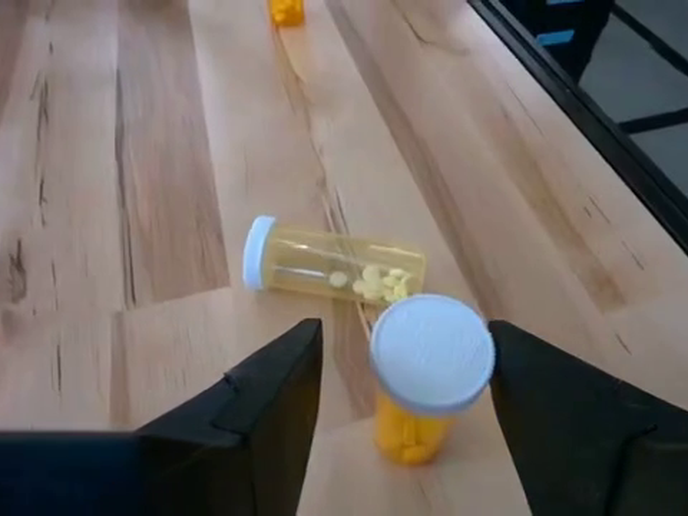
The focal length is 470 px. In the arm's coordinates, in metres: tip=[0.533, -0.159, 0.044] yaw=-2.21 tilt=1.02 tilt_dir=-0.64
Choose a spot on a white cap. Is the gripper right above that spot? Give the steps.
White cap: at (432, 344)
Spot straight below the gripper: (412, 342)
Offset right in the picture ≈ 0.002 m
Offset up in the picture ≈ -0.006 m
Picture right, in the arm's axes = (cos(yaw), sin(yaw)) = (cos(-2.21), sin(-2.21)) = (-0.597, -0.803)
Picture up, in the arm's axes = (-sin(yaw), cos(yaw)) = (0.803, -0.597)
Move = offset right × picture right + offset up × picture up = 0.002 × (-0.597, -0.803) + (-0.006) × (0.803, -0.597) = (-0.006, 0.002) m
Target = tip + move = (0.533, -0.159) + (-0.006, 0.002) = (0.527, -0.157) m
Length of the move = √((-0.006)² + 0.002²) = 0.006 m
Lined up (within 0.02 m)? 0.006 < 0.02, so yes
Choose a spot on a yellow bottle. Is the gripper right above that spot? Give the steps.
Yellow bottle: at (304, 260)
Spot straight below the gripper: (412, 342)
Offset right in the picture ≈ -0.036 m
Offset up in the picture ≈ 0.057 m
Picture right, in the arm's axes = (cos(yaw), sin(yaw)) = (cos(-2.21), sin(-2.21)) = (-0.597, -0.803)
Picture up, in the arm's axes = (-sin(yaw), cos(yaw)) = (0.803, -0.597)
Move = offset right × picture right + offset up × picture up = -0.036 × (-0.597, -0.803) + 0.057 × (0.803, -0.597) = (0.067, -0.005) m
Target = tip + move = (0.533, -0.159) + (0.067, -0.005) = (0.600, -0.164) m
Length of the move = √(0.067² + (-0.005)²) = 0.067 m
Lined up (within 0.02 m)? 0.067 ≥ 0.02, so no
